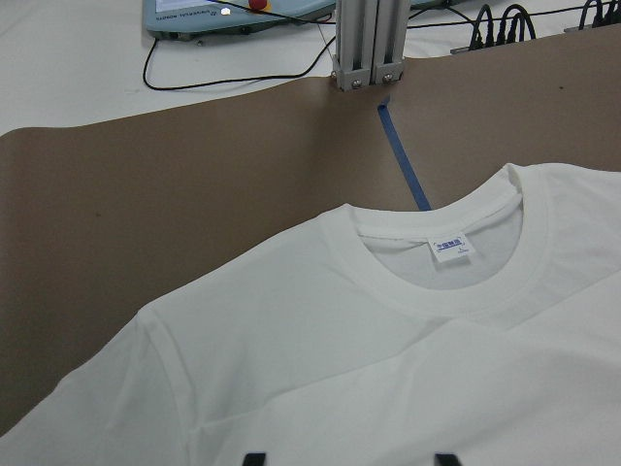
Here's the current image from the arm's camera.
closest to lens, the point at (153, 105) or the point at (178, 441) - The point at (178, 441).
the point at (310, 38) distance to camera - 682 millimetres.
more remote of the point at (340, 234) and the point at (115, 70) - The point at (115, 70).
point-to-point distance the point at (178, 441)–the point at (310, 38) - 586 millimetres.
